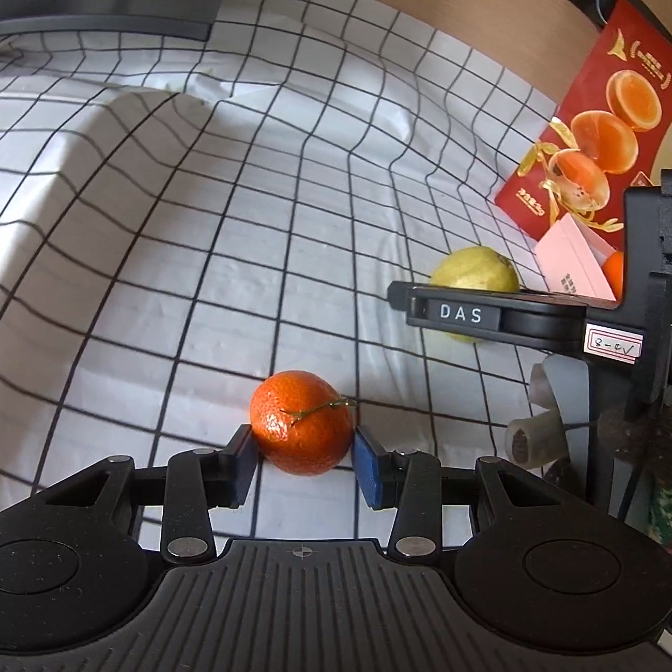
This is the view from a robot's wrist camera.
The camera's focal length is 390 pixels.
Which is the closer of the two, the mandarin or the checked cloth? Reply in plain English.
The mandarin, by the look of it.

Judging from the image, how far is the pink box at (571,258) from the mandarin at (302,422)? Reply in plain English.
I get 36.5 cm.

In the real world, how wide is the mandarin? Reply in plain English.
I'd estimate 4.2 cm.

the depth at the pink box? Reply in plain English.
The depth is 32.9 cm.

